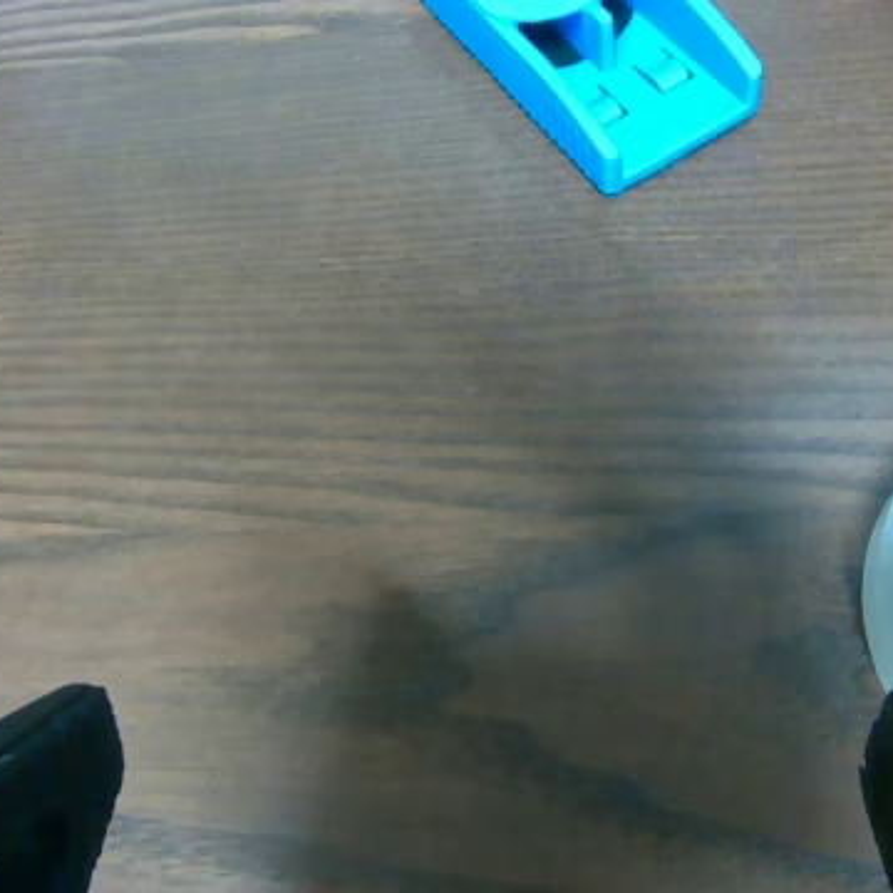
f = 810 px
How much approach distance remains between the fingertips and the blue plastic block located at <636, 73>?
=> 7.1 inches
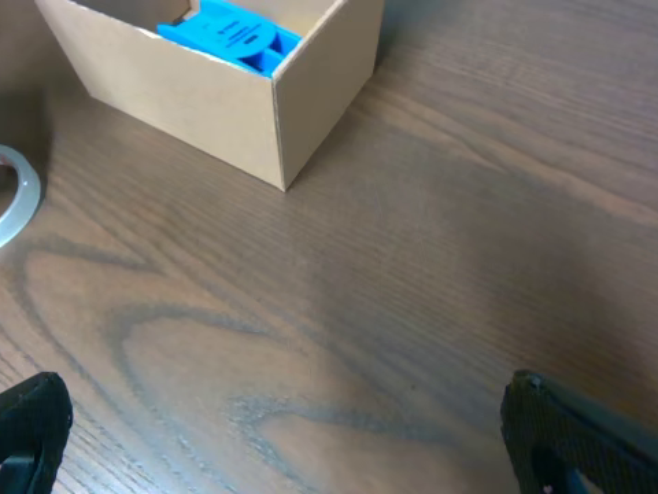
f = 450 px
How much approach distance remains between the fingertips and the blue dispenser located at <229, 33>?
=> 12.1 inches
